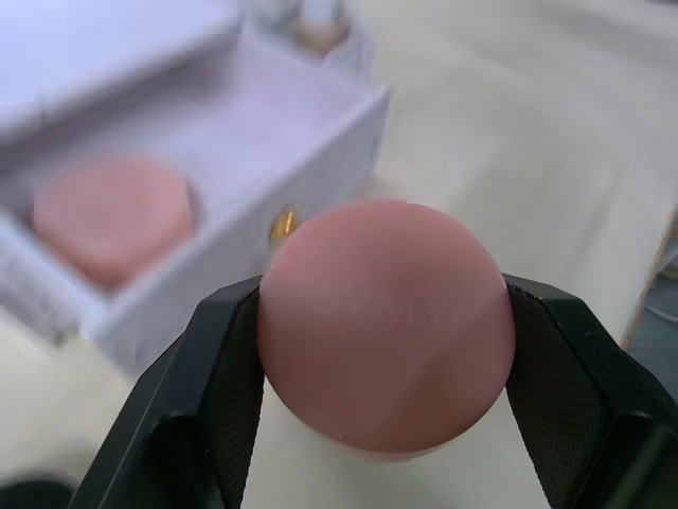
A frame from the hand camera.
Q1. Can you see whether the spot at (172, 223) or the spot at (434, 238) is farther from the camera? Answer in a sentence.
A1. When the spot at (172, 223) and the spot at (434, 238) are compared by camera distance, the farther is the spot at (172, 223).

Q2. camera to the spot at (122, 241) distance pls
Answer in a sentence.
A2. In this image, the depth of the spot at (122, 241) is roughly 14 cm.

Q3. The spot at (428, 436) — depth? Answer in a sentence.
A3. The camera is separated from the spot at (428, 436) by 8 cm.

Q4. How far does the spot at (432, 245) lie from the point of view of this shot? Answer in a sentence.
A4. The depth of the spot at (432, 245) is 9 cm.

